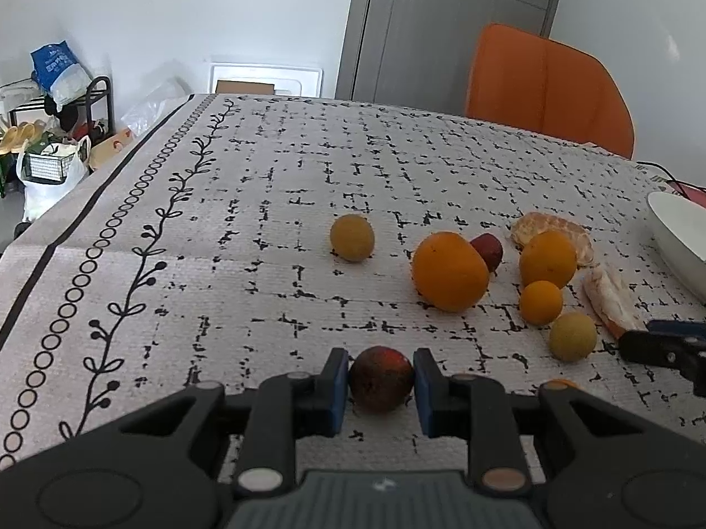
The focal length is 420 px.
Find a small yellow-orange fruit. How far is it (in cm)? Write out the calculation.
Location: (541, 304)
Edges: (541, 280), (541, 325)
Apparent size = 325 - 280 = 45 px
True size ~ 2.5 cm
Distance = focal length * true size / apparent size = 420 * 2.5 / 45 = 23.3 cm
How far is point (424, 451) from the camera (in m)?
0.150
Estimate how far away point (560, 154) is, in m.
0.501
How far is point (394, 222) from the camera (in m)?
0.278
